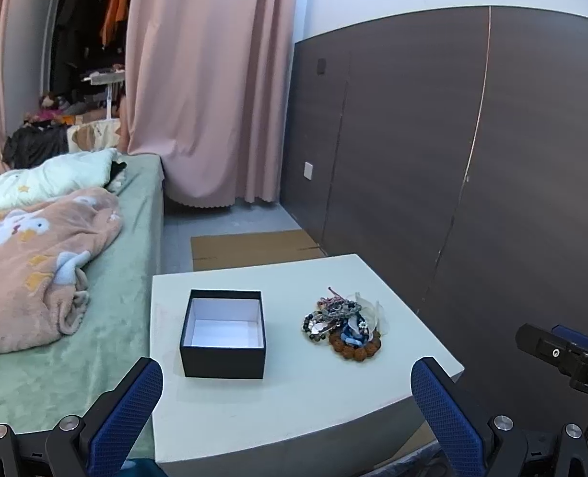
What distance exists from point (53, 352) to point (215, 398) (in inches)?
10.38

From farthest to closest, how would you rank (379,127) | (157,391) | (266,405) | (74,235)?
(379,127), (74,235), (266,405), (157,391)

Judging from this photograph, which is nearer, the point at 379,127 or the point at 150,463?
the point at 150,463

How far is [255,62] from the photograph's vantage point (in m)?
1.53

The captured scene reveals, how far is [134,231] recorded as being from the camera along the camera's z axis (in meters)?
0.67

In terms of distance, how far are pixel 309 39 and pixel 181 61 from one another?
2.432 ft

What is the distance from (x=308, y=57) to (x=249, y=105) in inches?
18.04

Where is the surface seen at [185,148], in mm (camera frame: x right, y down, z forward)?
(-632, -544, 1608)

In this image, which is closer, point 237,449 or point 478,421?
point 478,421

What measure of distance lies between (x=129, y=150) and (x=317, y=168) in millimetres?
1069

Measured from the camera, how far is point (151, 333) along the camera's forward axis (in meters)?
0.38

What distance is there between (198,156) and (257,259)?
29.04 inches

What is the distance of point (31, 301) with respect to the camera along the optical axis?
30.3cm

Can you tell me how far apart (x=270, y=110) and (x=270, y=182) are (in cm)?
48.4

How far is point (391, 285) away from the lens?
3.440 feet

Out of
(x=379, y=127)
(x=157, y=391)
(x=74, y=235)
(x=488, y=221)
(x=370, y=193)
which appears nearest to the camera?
(x=157, y=391)

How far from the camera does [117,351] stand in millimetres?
335

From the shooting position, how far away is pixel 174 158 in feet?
5.10

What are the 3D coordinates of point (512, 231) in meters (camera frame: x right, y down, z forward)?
(0.536, -0.034, 0.581)

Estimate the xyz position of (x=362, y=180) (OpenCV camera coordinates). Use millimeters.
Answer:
(282, -243, 1178)

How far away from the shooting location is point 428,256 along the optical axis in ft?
2.85

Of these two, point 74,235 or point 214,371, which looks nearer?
point 214,371

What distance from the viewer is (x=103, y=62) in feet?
5.79
